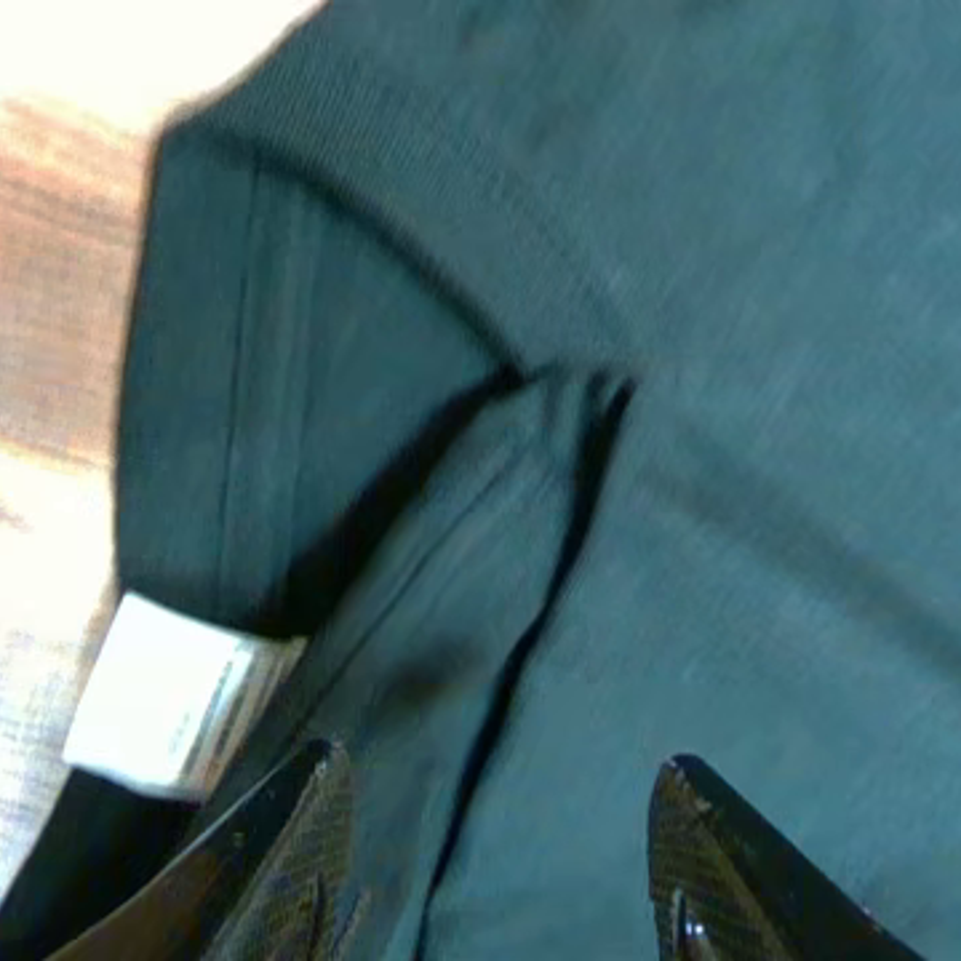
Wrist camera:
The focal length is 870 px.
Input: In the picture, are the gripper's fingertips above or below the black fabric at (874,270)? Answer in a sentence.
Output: In the picture, the gripper's fingertips are below the black fabric at (874,270).
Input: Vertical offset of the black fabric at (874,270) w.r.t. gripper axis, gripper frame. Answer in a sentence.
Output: I'd say 32 millimeters up.
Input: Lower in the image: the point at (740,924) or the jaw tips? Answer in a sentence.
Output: The point at (740,924) is lower in the image.
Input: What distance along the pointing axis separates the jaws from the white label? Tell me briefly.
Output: About 46 millimeters.
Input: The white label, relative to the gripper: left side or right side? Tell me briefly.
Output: From what I can see, left.
